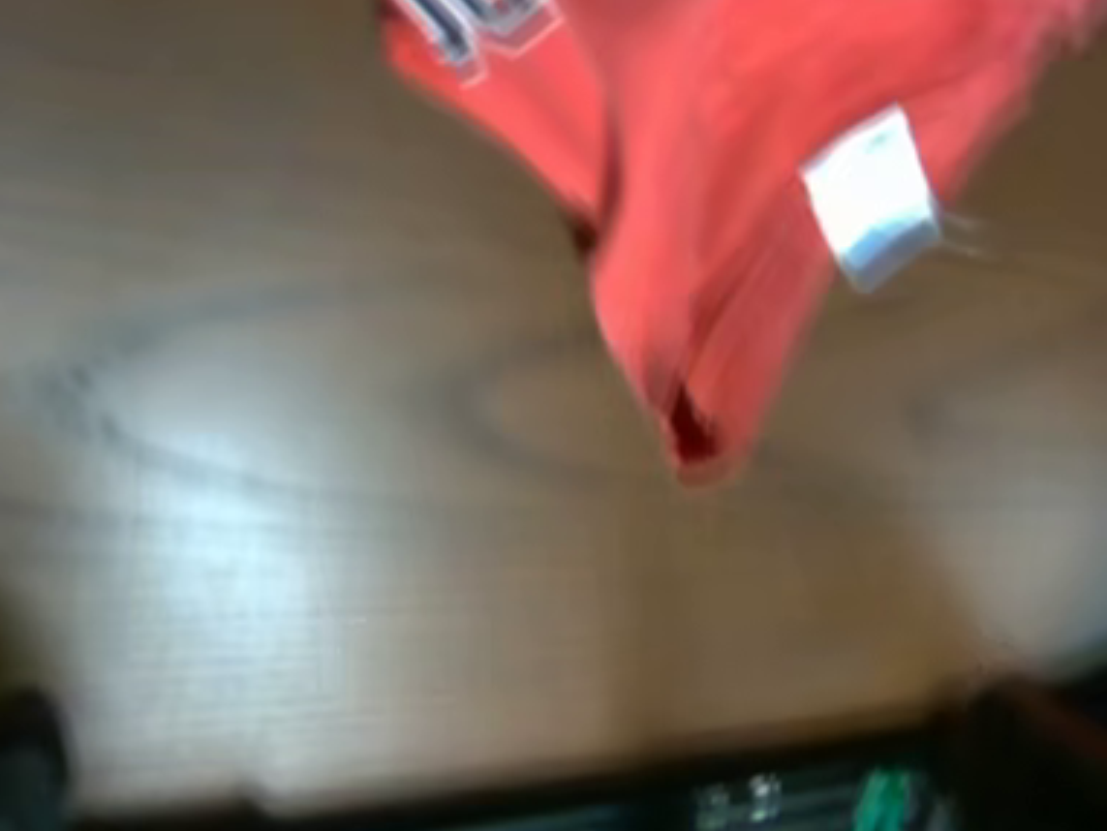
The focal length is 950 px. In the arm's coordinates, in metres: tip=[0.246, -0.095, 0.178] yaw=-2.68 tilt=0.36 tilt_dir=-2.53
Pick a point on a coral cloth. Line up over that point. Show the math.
Coral cloth: pixel (666, 21)
Spot straight below the gripper: (266, 263)
Error right in the picture ≈ 0.099 m
Error up in the picture ≈ 0.064 m
Picture right, in the arm's axes = (cos(yaw), sin(yaw)) = (cos(-2.68), sin(-2.68)) = (-0.895, -0.445)
Picture up, in the arm's axes = (-sin(yaw), cos(yaw)) = (0.445, -0.895)
Move = error right × picture right + error up × picture up = 0.099 × (-0.895, -0.445) + 0.064 × (0.445, -0.895) = (-0.060, -0.101) m
Target = tip + move = (0.246, -0.095) + (-0.060, -0.101) = (0.186, -0.196) m
Distance to move = √((-0.060)² + (-0.101)²) = 0.117 m
Lined up before moving (within 0.02 m)? 0.117 ≥ 0.02, so no
